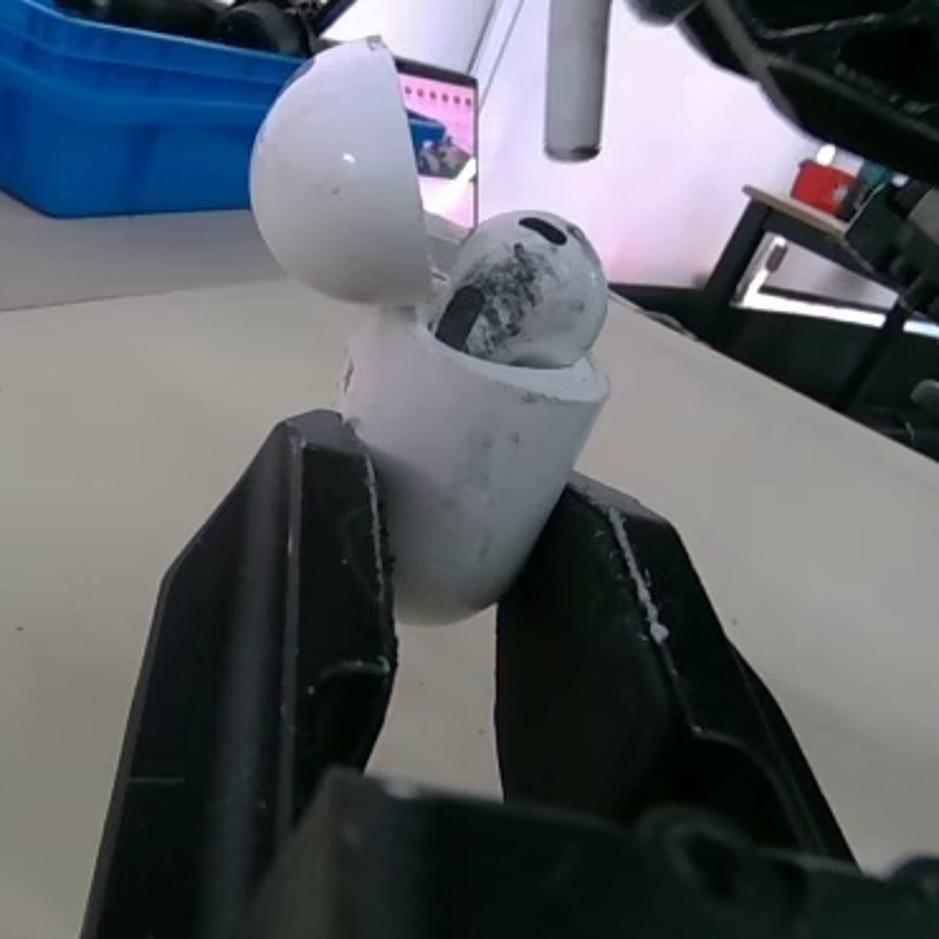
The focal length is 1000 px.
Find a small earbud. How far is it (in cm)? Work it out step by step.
Pixel: (525, 302)
Opposite edges: (457, 261), (601, 324)
Apparent size = sqrt((601 - 457)^2 + (324 - 261)^2) = 157 px
Physical size: about 1.2 cm
Distance from the camera = focal length * physical size / apparent size = 1000 * 1.2 / 157 = 7.6 cm
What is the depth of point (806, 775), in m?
0.062
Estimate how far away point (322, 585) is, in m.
0.065
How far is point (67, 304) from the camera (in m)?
0.376
